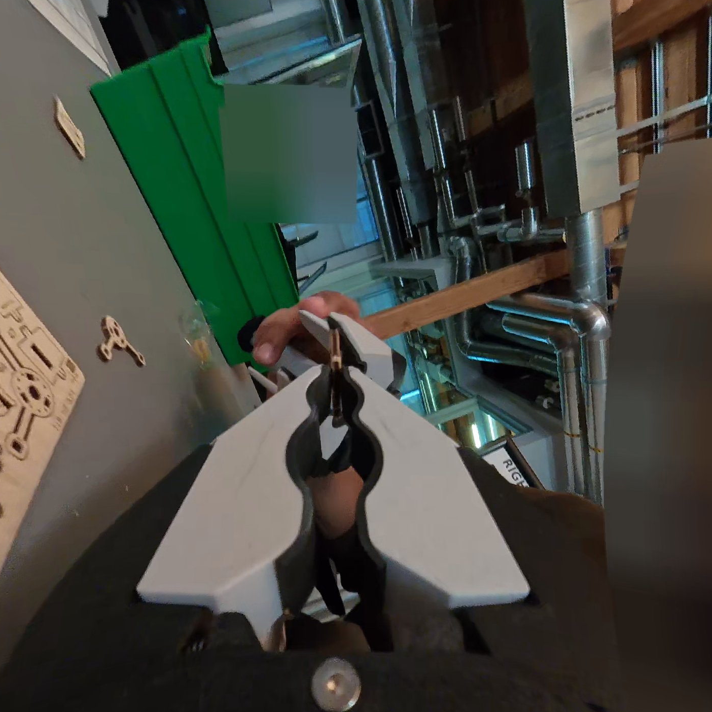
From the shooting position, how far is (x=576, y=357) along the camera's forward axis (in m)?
2.81

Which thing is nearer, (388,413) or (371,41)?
(388,413)

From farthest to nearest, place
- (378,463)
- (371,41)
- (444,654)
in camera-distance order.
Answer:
(371,41), (378,463), (444,654)

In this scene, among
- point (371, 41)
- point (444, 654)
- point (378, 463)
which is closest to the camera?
point (444, 654)

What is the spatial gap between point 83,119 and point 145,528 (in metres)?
0.33

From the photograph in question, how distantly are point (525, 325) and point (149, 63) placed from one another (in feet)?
10.49

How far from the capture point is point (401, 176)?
531.2 centimetres

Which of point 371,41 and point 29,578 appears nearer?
point 29,578

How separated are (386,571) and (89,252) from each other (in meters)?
0.22

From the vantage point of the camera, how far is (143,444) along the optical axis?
0.18 metres

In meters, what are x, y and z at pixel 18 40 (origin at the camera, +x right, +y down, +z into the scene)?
(-0.179, -0.163, 0.234)

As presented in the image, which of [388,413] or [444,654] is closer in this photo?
[444,654]

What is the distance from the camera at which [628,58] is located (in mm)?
2911

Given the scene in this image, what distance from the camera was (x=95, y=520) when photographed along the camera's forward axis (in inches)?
5.04

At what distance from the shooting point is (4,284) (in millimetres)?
131

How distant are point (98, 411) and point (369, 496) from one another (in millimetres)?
132

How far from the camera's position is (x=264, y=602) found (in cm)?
6.2

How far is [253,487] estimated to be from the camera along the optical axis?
0.262 ft

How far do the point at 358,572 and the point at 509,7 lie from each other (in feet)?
14.97

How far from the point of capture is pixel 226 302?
43.6 cm

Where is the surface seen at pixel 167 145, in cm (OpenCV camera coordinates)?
(-15.8, -17.0, 36.2)

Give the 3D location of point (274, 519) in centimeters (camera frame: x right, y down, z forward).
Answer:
(-1.5, 3.1, 7.3)

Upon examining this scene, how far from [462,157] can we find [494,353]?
2040 millimetres
